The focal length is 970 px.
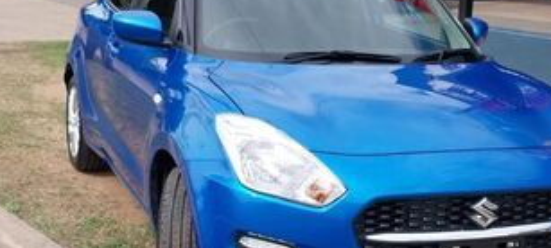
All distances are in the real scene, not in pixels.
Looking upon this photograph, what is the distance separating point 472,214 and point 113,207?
2.80m

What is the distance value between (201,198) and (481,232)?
100 cm

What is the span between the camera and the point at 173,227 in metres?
3.75

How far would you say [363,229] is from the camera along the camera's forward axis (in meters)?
3.29

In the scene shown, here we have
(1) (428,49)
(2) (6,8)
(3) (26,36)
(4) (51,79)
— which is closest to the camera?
(1) (428,49)

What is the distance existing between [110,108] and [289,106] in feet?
5.89

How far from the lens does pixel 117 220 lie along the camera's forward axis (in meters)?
5.38

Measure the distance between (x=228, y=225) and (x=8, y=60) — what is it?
8240 mm

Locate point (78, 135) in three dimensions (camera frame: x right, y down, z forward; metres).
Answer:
(-1.27, 0.08, 6.33)

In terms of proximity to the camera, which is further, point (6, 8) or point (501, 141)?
point (6, 8)

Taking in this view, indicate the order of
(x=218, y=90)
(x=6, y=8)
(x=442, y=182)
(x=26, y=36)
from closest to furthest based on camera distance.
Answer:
(x=442, y=182) → (x=218, y=90) → (x=26, y=36) → (x=6, y=8)

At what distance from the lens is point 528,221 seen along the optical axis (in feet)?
11.3

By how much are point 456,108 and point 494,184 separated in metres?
0.52

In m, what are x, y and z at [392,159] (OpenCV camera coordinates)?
(0.41, 0.12, 3.39)

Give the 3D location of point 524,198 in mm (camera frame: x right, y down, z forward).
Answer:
(892, 266, 3433)

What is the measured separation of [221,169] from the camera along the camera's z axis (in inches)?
137

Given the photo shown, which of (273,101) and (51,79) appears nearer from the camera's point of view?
(273,101)

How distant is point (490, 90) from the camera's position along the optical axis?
407cm

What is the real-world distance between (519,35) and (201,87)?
5670mm

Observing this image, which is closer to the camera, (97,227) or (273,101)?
(273,101)

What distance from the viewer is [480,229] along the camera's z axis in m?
3.36

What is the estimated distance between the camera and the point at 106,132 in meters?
5.37

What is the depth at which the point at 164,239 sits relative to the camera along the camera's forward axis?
3.80m
